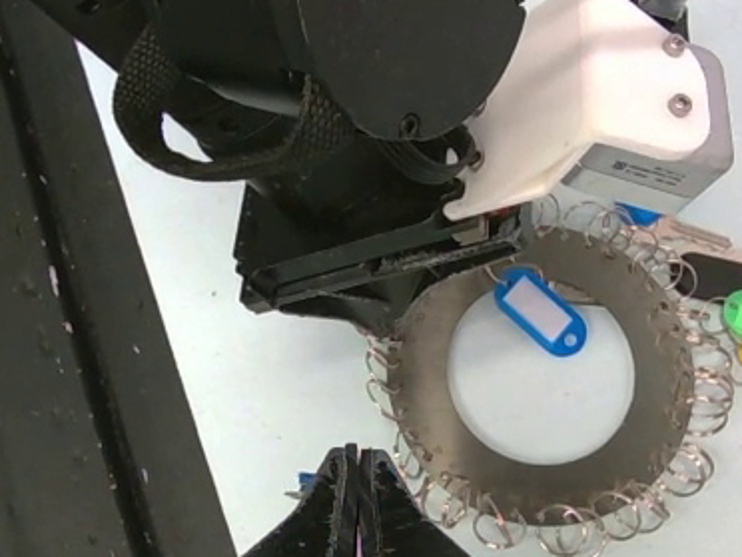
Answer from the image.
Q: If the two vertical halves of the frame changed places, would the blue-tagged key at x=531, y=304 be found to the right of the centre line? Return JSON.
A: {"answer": "no"}
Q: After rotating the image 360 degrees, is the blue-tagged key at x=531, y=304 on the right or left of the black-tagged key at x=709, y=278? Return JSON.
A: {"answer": "left"}
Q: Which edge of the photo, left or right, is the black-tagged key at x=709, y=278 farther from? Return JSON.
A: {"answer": "left"}
